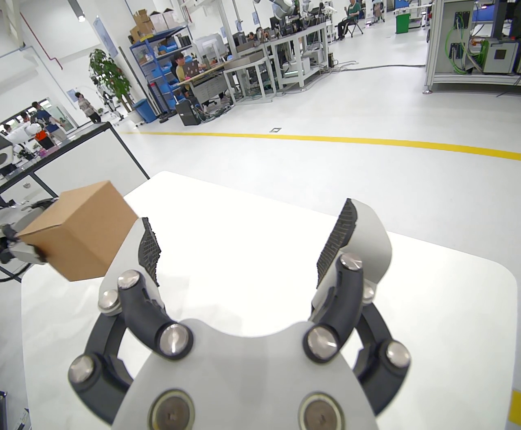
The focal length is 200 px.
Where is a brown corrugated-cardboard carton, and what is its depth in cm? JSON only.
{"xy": [80, 233], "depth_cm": 19.5}
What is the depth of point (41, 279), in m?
0.514
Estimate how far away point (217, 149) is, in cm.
246.1
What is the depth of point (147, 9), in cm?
395.2
